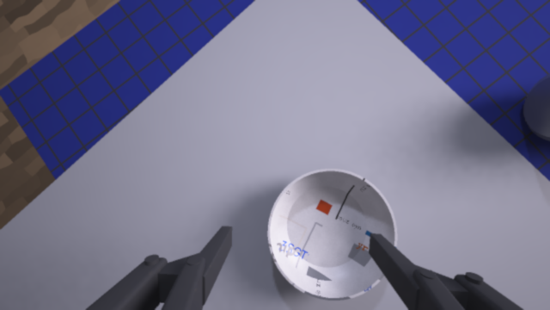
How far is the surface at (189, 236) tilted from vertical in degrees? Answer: 90
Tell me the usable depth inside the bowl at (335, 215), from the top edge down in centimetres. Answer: 2
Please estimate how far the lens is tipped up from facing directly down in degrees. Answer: 5
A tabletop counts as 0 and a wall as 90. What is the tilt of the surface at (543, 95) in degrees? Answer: 90
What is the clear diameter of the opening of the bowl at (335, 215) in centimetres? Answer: 9
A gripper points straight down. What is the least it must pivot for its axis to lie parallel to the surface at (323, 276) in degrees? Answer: 49
